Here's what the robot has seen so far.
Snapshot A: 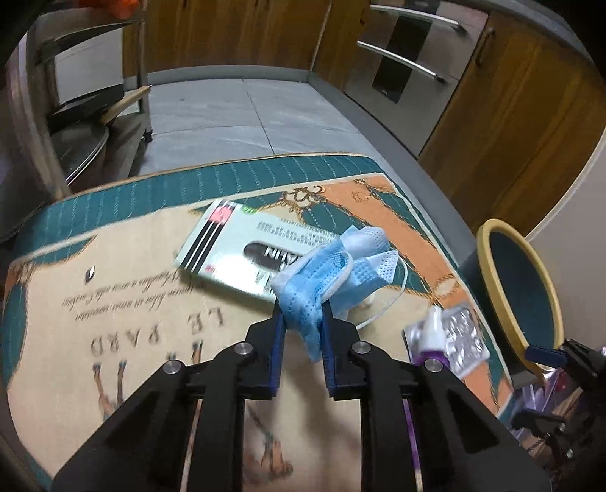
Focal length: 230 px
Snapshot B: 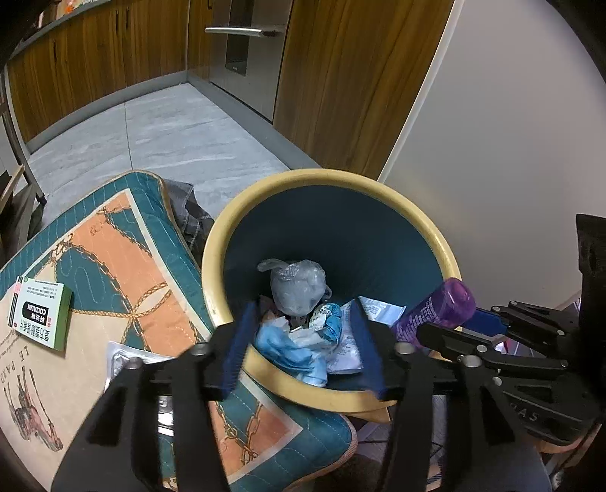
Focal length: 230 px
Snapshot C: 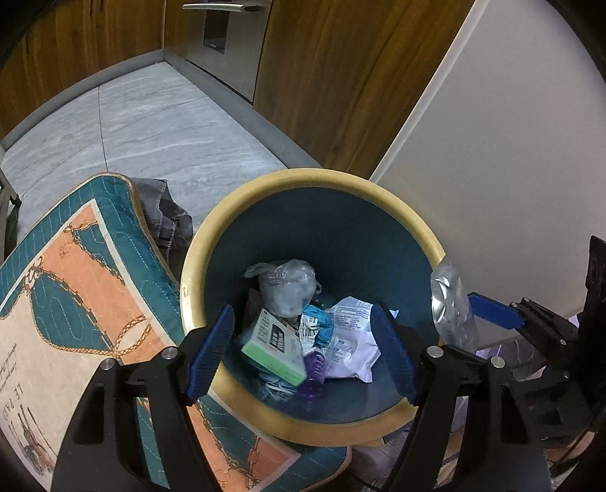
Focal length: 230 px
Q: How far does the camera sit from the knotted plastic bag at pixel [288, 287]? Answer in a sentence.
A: The knotted plastic bag at pixel [288, 287] sits about 11.9 inches away.
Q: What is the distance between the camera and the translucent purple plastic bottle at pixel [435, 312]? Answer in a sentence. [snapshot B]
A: I'd estimate 5.3 inches.
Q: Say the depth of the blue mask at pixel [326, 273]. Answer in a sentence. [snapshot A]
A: That's 4.4 inches.
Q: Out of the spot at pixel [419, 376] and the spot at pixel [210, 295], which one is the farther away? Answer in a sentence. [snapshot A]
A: I'd go with the spot at pixel [210, 295].
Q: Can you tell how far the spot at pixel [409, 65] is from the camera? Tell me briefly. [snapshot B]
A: 10.0 inches or so.
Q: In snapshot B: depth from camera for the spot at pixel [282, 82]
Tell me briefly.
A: Roughly 19.7 inches.
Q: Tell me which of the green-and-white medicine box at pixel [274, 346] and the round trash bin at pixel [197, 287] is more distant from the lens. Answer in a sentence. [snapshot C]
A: The farther one is the green-and-white medicine box.
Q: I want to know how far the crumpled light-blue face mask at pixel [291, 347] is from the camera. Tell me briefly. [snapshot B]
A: Roughly 9.8 inches from the viewpoint.
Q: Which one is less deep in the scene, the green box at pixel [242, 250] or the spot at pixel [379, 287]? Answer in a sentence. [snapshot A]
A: Pretty sure it's the spot at pixel [379, 287].
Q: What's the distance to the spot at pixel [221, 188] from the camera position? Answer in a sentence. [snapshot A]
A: I'd estimate 8.4 inches.
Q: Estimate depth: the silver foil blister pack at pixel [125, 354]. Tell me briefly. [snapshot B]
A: About 5.4 inches.
